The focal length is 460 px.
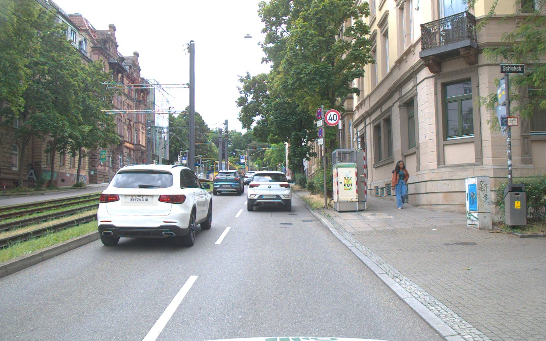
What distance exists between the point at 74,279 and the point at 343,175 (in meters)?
10.6

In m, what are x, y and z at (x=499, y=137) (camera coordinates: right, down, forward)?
(6.90, -0.88, 14.26)

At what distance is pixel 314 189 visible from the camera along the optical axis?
25.2 m

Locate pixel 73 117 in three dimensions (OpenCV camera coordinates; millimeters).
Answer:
(-16438, -3856, 36945)

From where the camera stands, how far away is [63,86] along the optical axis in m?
35.2

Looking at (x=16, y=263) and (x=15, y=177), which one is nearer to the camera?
(x=16, y=263)

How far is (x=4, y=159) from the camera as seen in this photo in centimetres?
3990

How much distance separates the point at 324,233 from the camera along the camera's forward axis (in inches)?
467

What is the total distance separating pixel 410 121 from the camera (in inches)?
724

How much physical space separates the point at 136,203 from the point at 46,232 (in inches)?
163

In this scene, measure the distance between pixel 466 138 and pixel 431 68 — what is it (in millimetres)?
2491

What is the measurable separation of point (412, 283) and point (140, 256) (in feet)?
16.1

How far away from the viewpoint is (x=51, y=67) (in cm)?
3498

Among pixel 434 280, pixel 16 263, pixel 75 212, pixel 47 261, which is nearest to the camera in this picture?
pixel 434 280

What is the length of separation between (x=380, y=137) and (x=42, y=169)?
37.5m

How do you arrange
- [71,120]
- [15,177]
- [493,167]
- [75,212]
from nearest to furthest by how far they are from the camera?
1. [493,167]
2. [75,212]
3. [71,120]
4. [15,177]

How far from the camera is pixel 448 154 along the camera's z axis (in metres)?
15.2

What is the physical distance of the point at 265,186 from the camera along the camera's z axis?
57.0 ft

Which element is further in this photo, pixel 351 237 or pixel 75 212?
pixel 75 212

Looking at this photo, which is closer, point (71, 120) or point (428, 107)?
point (428, 107)

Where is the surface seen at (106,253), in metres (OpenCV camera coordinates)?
(-3.24, 1.54, 8.71)

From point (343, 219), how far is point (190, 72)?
18.1 metres

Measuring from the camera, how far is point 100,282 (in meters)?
6.52
